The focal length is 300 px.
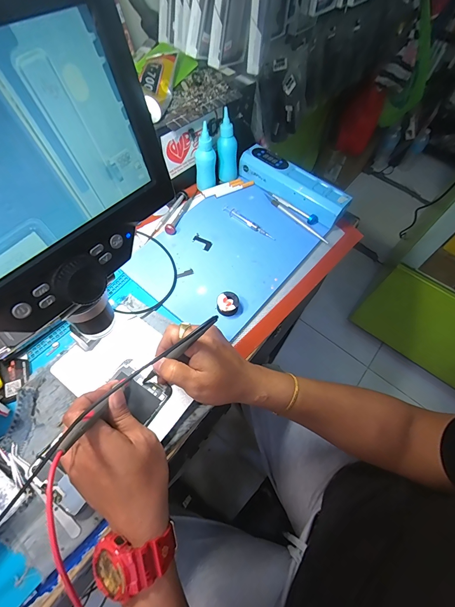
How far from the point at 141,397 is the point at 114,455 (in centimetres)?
9.8

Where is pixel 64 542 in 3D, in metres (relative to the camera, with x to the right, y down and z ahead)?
(-0.162, 0.238, 0.298)

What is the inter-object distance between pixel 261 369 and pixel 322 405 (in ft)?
0.29

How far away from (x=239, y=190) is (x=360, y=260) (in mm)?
1215

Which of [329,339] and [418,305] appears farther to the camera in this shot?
[329,339]

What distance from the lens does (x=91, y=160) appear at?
0.17 meters

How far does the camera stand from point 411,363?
130.9 cm

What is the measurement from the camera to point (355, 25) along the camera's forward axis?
0.89 m

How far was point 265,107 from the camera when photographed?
769mm

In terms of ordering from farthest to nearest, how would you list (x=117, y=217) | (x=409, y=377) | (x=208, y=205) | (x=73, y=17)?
(x=409, y=377), (x=208, y=205), (x=117, y=217), (x=73, y=17)

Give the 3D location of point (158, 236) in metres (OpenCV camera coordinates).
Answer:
(-0.115, -0.112, 0.496)

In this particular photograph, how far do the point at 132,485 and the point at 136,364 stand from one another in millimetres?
143

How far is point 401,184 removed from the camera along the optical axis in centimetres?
198.1

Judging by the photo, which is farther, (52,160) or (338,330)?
(338,330)

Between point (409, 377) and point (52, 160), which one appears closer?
point (52, 160)

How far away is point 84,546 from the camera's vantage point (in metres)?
0.31

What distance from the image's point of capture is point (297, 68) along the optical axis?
0.71 m

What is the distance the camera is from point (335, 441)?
400 mm

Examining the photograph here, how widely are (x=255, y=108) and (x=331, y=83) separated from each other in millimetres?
498

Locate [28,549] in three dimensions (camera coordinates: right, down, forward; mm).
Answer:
(-197, 243, 296)

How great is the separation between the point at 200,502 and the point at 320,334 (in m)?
0.80

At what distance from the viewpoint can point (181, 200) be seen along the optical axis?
0.53 m

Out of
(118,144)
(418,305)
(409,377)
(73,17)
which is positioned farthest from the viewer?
(409,377)
